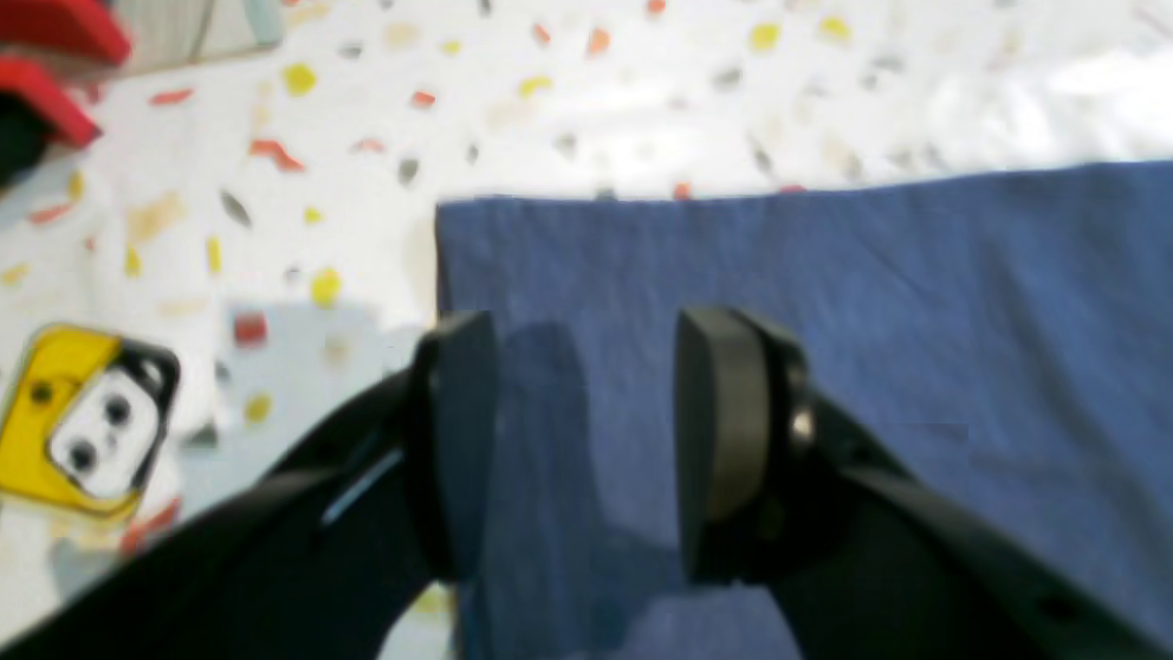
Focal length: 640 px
[request] Before I pick it up, is the yellow sticker wider than 100 mm? Write 1 for yes and 0 for no.
[reply] 0
[request] Give me the depth of the shirt.
[reply] 209 mm
